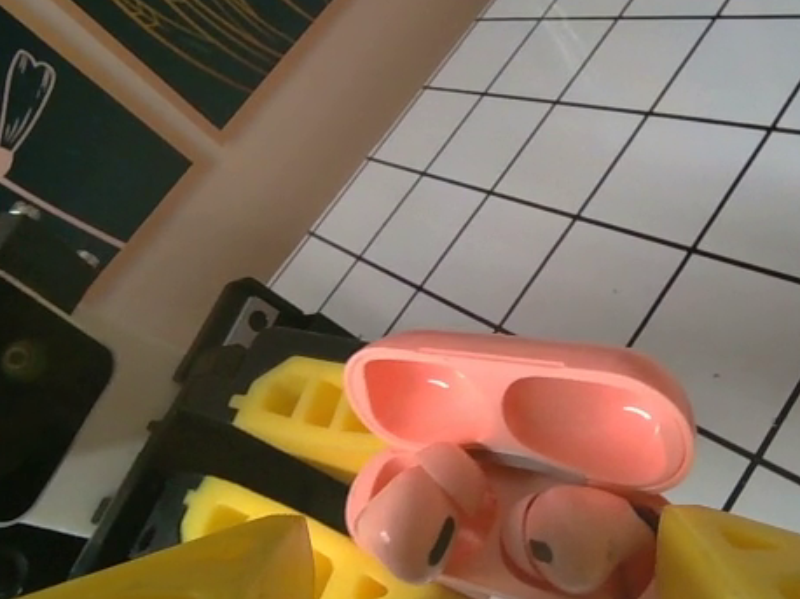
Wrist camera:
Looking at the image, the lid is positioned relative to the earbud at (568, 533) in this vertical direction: up.
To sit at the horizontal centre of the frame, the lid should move left.
